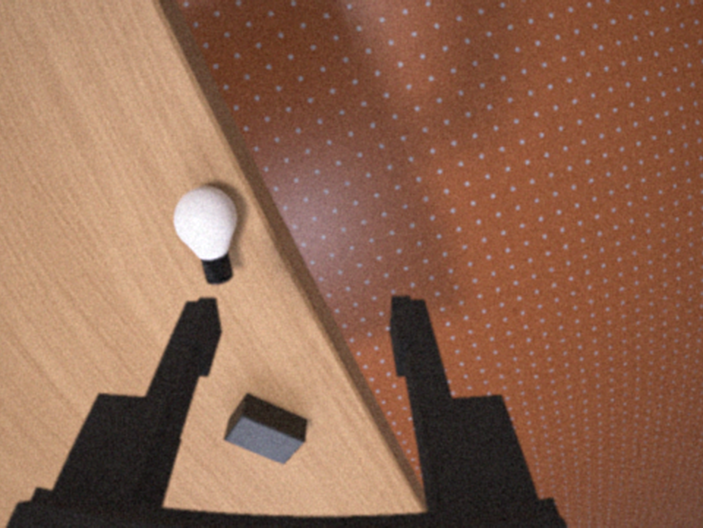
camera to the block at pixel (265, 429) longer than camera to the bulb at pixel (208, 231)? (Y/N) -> Y
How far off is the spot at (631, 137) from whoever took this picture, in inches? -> 42.3in
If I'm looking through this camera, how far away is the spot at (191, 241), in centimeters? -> 19.5cm
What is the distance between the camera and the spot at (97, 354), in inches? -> 10.2in
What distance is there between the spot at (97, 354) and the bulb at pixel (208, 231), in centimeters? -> 13.4cm
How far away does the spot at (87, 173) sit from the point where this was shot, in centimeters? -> 20.5cm
